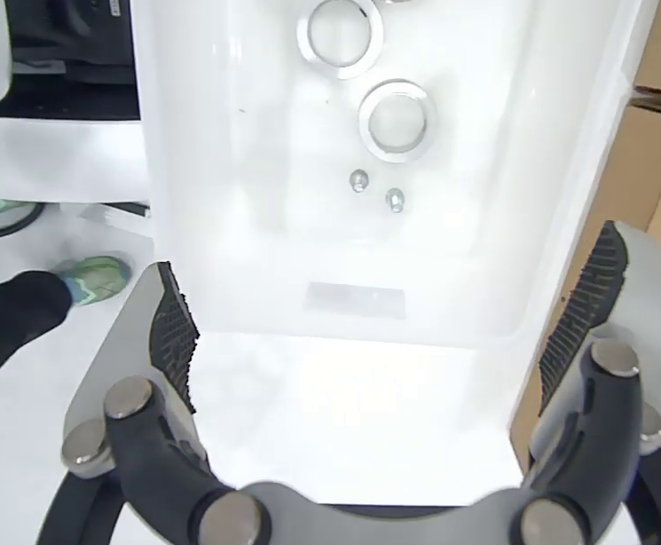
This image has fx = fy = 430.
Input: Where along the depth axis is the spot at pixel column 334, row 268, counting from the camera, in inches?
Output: 12.8 inches
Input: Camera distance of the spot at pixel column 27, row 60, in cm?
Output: 61.4 centimeters
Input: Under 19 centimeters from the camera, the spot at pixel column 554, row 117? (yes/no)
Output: No
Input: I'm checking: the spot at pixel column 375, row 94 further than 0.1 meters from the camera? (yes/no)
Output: Yes
